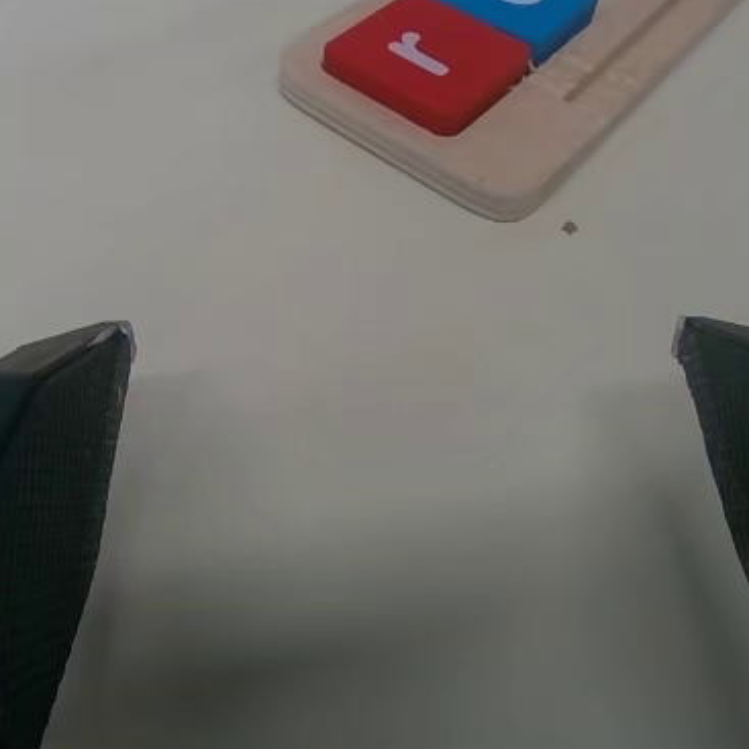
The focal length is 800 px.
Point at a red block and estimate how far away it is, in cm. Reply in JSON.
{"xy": [431, 62], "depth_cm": 14.8}
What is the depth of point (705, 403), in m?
0.095
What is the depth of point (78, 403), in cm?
8.5
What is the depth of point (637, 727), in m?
0.088
